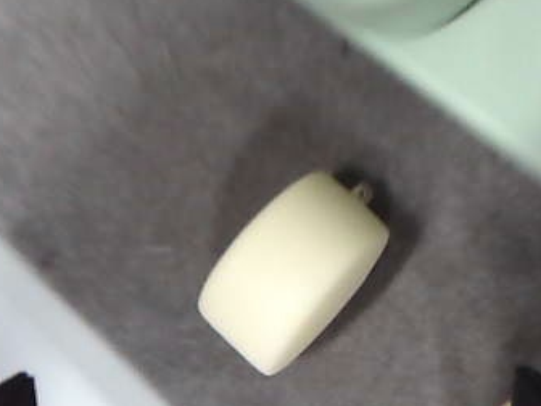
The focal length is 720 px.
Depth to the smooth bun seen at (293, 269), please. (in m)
0.211
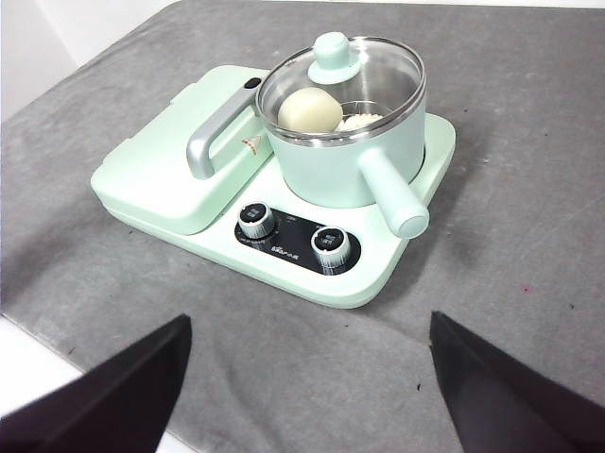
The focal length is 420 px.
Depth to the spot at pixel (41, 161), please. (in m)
0.696
